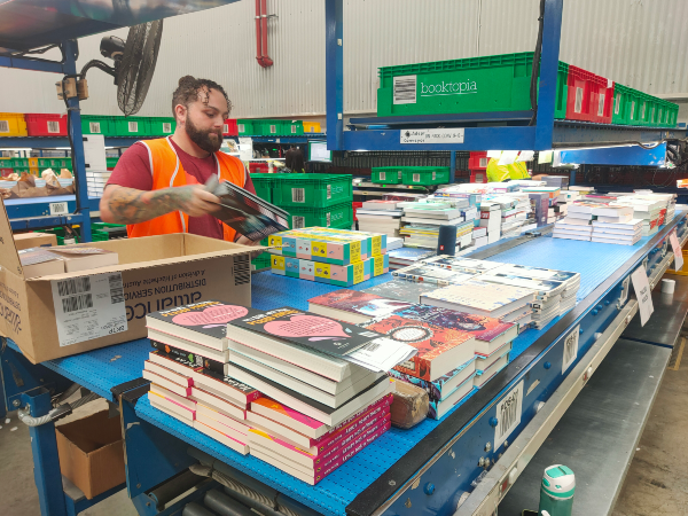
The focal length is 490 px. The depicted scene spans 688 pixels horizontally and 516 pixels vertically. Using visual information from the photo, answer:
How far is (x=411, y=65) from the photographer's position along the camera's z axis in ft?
6.68

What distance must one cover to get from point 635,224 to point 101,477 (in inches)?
133

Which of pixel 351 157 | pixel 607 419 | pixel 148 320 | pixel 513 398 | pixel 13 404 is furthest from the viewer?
pixel 351 157

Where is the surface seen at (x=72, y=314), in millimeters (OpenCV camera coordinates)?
(-792, 166, 1428)

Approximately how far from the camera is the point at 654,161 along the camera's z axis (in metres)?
5.09

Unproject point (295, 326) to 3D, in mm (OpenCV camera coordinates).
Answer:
(-101, 141, 1009)

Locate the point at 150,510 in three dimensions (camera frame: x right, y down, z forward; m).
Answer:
(-0.58, 0.76, 1.47)

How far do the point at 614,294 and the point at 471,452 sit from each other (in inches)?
67.5

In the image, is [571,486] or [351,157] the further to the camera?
[351,157]

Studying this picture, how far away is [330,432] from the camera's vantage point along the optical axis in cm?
94

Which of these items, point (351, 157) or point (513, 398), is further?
point (351, 157)

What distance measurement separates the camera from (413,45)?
898 centimetres

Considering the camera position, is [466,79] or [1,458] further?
[1,458]

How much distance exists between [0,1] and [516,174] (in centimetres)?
531

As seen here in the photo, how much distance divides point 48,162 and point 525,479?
8500 mm

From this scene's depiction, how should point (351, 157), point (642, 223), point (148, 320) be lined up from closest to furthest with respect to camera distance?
point (148, 320) < point (642, 223) < point (351, 157)

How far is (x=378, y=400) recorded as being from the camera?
1068mm

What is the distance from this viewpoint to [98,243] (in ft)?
5.76

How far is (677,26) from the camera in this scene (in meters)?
6.77

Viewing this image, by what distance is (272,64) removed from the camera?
10859 millimetres

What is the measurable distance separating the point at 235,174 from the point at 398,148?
0.87m

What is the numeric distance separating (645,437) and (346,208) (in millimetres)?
2476

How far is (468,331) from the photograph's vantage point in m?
1.29
